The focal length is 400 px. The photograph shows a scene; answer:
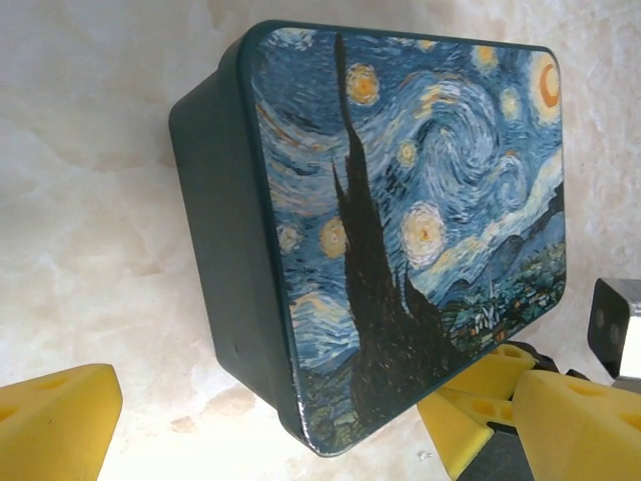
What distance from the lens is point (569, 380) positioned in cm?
8.4

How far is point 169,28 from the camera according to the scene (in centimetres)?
15.7

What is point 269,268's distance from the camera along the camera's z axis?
4.21 inches

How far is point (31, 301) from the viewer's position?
13.6 centimetres

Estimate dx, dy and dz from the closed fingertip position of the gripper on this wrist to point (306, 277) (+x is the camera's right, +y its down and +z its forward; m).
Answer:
(-0.003, -0.025, 0.018)

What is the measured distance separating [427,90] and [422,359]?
3.75 inches

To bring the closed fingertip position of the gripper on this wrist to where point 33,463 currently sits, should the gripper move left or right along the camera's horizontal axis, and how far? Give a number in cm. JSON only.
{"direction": "left", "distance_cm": 4.9}

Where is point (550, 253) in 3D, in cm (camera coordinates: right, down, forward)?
(11.8, 0.5, 19.5)

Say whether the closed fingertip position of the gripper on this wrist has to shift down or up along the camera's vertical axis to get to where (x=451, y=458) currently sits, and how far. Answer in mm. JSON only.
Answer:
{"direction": "down", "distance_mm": 67}

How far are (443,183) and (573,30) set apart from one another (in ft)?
1.11

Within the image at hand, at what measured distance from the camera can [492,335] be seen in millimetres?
169

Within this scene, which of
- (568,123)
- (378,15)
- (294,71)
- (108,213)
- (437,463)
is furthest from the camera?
(568,123)

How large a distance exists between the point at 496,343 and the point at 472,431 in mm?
43

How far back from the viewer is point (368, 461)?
0.779 ft

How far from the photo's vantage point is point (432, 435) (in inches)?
7.72

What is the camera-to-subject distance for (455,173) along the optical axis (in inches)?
5.81

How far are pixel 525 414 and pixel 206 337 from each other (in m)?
0.13

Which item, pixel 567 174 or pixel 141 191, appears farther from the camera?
pixel 567 174

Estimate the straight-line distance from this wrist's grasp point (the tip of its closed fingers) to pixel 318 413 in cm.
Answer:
2.9

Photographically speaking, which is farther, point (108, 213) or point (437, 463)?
point (437, 463)

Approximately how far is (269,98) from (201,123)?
1.39 inches

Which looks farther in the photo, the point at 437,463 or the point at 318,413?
the point at 437,463

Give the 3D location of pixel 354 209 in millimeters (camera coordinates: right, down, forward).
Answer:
(12, -10, 120)

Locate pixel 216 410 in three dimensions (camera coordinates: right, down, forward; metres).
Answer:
(-0.044, 0.076, 0.179)

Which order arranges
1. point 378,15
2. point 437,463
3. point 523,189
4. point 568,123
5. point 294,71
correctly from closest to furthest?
point 294,71
point 523,189
point 378,15
point 437,463
point 568,123

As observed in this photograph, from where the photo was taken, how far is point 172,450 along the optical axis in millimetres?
168

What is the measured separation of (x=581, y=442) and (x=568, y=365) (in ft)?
1.30
